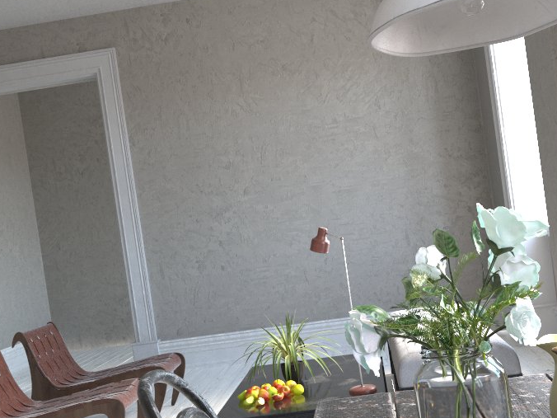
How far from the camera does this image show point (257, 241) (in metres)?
6.56

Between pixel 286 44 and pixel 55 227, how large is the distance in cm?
425

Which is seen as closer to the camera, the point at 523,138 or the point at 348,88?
the point at 523,138

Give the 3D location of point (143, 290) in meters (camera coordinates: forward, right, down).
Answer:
(6.65, -1.22, 0.74)

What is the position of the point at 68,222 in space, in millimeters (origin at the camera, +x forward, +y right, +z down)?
(9199, -2605, 169)

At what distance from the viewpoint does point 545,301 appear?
5.44 m

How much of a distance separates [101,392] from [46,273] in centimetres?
534

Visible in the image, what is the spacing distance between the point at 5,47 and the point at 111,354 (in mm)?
3539

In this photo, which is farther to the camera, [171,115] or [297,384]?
[171,115]

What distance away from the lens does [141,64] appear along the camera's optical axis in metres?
6.71

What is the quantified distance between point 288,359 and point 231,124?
3.15 metres

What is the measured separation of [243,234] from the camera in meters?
6.58

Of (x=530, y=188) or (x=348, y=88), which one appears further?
(x=348, y=88)

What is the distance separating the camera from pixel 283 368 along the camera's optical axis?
13.2 feet

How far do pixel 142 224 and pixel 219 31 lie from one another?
187 cm

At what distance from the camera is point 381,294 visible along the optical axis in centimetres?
644

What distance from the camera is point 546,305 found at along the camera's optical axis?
5.41 m

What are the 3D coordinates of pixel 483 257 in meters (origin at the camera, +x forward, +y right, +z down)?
(6.34, 1.80, 0.43)

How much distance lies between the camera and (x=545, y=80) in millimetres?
3504

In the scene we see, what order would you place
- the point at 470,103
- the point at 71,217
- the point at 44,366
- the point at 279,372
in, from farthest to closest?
the point at 71,217, the point at 470,103, the point at 44,366, the point at 279,372

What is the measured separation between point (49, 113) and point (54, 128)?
0.19 metres

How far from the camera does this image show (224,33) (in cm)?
663

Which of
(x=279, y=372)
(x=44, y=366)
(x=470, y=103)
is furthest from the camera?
(x=470, y=103)
